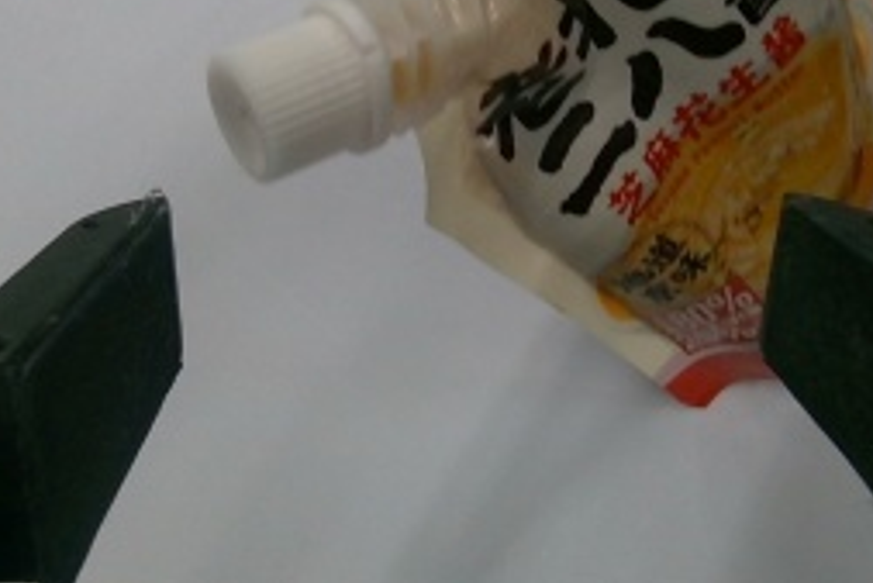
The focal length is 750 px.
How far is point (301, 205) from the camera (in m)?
0.247
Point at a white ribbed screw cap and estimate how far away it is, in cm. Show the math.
Location: (295, 81)
Endpoints: (224, 136), (384, 56)
Size in the image = √((384 - 224)² + (136 - 56)²) = 179 px
Physical size ≈ 2.2 cm
Distance = focal length · physical size / size in the image = 750 · 2.2 / 179 = 9.2 cm
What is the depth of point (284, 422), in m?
0.210
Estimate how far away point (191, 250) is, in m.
0.245
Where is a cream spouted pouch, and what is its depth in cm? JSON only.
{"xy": [615, 53], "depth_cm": 12.4}
